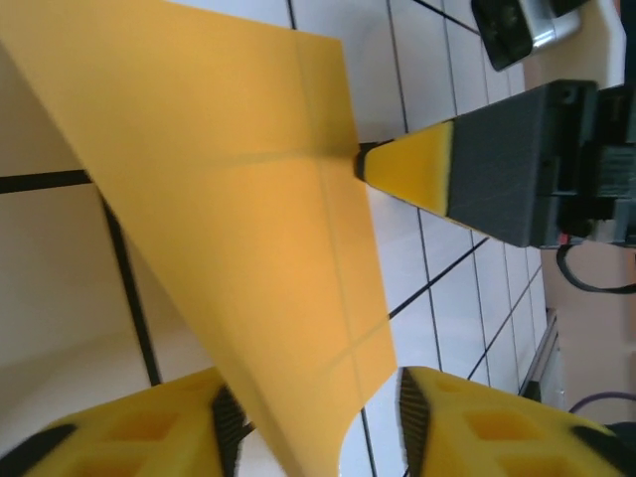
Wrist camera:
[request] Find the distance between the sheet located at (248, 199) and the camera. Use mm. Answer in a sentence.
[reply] The sheet located at (248, 199) lies at roughly 153mm from the camera.
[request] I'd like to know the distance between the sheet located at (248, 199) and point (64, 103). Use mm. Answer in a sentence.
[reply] distance from the sheet located at (248, 199) to point (64, 103) is roughly 67mm
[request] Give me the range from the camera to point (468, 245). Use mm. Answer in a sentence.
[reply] Relative to the camera, point (468, 245) sits at a depth of 344mm.
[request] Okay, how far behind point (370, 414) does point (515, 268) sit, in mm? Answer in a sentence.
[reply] Seen from the camera, point (515, 268) lies further off than point (370, 414) by about 252mm.
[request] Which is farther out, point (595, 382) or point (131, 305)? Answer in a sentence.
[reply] In this photo, of point (595, 382) and point (131, 305), the more distant one is point (595, 382).
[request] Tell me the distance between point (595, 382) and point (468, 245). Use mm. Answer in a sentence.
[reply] Point (595, 382) and point (468, 245) are 519mm apart.
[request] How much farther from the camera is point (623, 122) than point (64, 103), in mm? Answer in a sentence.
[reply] The depth gap between point (64, 103) and the farther point (623, 122) is 35mm.
